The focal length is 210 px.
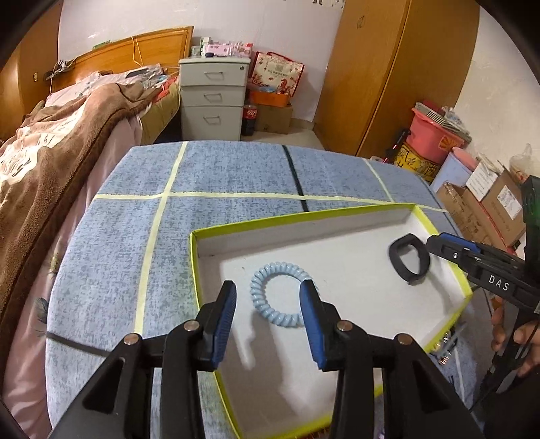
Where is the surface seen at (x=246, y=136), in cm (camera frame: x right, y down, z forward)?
(-14.5, -67.5, 134.7)

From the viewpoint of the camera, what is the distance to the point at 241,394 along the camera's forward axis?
10.6 centimetres

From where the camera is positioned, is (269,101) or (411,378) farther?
(269,101)

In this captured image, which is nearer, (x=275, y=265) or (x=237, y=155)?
(x=275, y=265)

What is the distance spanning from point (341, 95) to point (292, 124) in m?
0.593

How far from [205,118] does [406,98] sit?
3.709 ft

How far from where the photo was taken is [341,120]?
110.8cm

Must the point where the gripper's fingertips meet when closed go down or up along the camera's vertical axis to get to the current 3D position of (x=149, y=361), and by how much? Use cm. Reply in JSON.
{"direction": "down", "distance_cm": 1.8}

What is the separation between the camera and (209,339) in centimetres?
7.2

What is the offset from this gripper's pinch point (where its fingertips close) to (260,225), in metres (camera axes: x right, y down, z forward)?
(-0.005, -0.041, 0.037)

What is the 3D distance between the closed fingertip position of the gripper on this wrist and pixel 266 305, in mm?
25

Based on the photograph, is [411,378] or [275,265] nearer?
[411,378]

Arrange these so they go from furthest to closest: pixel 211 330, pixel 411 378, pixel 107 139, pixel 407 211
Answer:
pixel 107 139 > pixel 407 211 > pixel 211 330 > pixel 411 378

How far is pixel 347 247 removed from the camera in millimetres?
199

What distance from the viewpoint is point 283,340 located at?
136mm

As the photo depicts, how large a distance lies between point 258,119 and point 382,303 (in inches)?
58.06

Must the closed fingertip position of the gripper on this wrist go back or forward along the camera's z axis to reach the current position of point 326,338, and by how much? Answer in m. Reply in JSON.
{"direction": "back", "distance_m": 0.058}

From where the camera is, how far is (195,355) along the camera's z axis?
6.5cm

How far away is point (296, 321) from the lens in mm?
143

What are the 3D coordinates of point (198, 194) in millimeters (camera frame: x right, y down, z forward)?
(-74, -42, 216)

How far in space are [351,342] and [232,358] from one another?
9.0 centimetres

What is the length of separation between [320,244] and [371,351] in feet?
0.457

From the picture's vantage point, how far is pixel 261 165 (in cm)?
26.6

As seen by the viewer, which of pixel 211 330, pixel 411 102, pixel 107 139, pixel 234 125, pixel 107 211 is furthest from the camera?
pixel 234 125

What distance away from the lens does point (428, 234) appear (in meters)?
0.211

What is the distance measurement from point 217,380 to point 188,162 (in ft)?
0.818

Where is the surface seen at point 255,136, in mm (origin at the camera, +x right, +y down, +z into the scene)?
(-82, -686, 1367)
